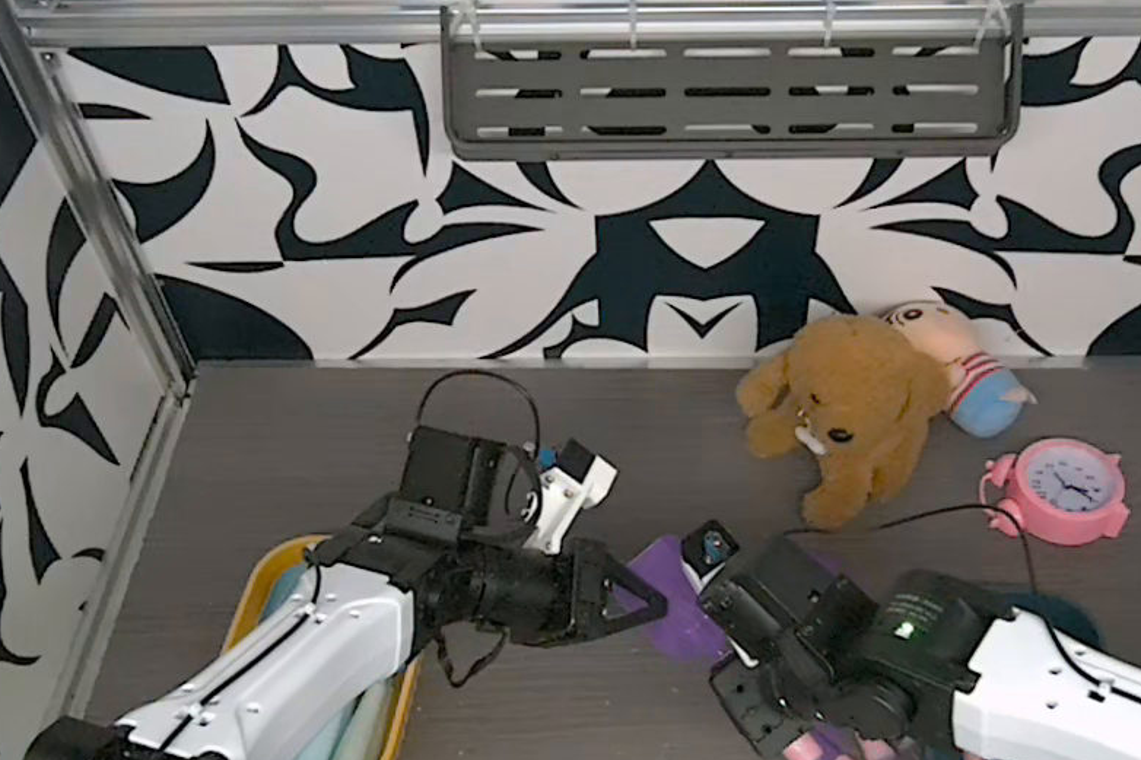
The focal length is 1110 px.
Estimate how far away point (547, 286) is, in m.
1.188
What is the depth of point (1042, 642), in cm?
53.7
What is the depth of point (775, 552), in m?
0.609
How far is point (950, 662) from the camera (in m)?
0.540
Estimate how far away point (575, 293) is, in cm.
120.4
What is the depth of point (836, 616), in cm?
60.4
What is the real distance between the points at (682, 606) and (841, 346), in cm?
41.0
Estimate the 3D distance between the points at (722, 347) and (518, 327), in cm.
23.1
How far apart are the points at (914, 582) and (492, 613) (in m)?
0.301
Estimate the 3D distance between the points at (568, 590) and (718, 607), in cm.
16.7
